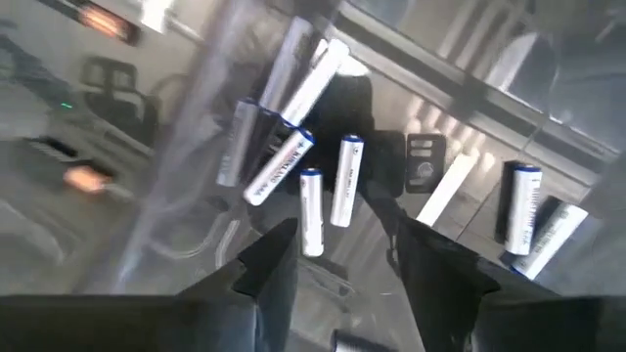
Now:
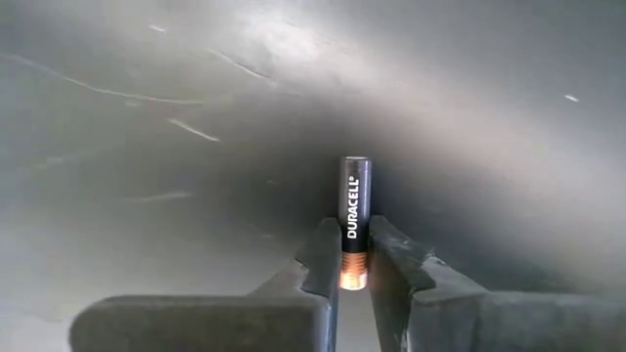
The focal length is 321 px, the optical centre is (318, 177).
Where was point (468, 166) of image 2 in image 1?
out of view
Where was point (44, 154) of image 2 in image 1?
out of view
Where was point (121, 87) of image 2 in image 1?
out of view
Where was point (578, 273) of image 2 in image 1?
out of view
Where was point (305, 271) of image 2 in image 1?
on the gripper
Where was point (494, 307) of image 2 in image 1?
on the gripper
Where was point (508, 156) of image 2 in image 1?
out of view
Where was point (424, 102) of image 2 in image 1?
out of view
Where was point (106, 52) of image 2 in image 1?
out of view
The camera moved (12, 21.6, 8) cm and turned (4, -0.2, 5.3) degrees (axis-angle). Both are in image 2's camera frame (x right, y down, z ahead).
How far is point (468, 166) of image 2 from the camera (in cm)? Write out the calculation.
In image 1: out of view, so can't triangulate
Depth ≈ 11.3 cm
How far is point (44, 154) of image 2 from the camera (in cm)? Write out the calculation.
In image 1: out of view, so can't triangulate
Depth ≈ 11.8 cm
